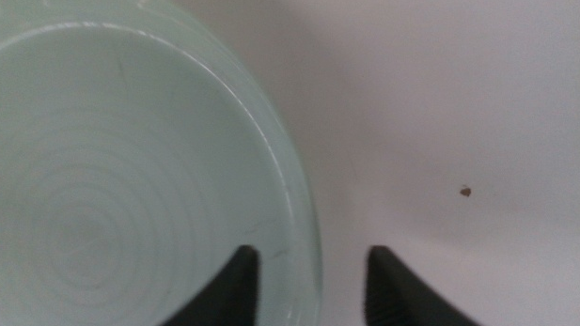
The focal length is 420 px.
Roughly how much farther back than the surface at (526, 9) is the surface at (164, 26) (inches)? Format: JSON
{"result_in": 0.9}
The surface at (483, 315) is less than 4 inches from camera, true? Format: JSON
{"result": false}
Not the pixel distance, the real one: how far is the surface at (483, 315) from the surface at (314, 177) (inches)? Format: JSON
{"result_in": 2.9}
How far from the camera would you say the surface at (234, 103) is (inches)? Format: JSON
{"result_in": 6.2}
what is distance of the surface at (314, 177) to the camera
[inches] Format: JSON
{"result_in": 6.2}
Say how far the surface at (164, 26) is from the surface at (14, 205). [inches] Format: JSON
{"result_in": 3.8}
